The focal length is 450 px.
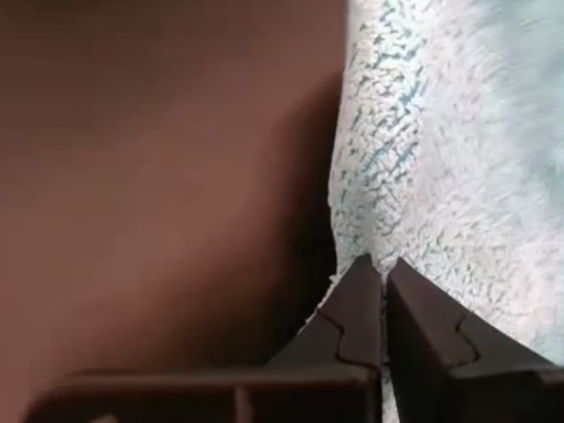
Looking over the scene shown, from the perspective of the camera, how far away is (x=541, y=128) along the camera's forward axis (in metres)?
0.165

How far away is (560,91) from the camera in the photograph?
168 mm

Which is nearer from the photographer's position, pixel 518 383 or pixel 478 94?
pixel 518 383

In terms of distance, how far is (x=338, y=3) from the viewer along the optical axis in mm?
173

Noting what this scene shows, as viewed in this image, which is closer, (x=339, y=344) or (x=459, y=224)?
(x=339, y=344)

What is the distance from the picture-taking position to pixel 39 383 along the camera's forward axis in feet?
0.435

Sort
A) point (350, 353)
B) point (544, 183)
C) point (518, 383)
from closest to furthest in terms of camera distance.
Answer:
point (518, 383) < point (350, 353) < point (544, 183)

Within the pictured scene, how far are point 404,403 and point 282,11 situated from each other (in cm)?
14.4

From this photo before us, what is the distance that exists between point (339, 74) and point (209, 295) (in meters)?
0.093

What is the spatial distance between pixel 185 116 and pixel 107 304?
0.065 metres

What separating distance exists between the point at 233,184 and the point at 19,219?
2.47 inches

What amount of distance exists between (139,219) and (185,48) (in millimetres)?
62

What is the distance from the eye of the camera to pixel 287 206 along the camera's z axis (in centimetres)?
15.4

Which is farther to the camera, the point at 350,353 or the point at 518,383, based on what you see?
the point at 350,353

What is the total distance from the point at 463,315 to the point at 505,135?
0.115 meters

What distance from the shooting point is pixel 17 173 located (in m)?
0.143

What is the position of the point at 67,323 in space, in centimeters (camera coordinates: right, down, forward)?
(-6.1, 3.2, 13.7)

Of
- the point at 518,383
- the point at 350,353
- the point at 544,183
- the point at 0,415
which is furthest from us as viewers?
the point at 544,183

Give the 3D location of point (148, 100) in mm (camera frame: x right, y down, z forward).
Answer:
(-44, -37, 154)

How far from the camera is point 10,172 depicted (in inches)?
5.63

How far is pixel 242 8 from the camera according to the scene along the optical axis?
166 millimetres

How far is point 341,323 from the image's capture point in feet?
0.229

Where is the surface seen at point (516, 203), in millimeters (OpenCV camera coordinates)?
(89, -3, 158)
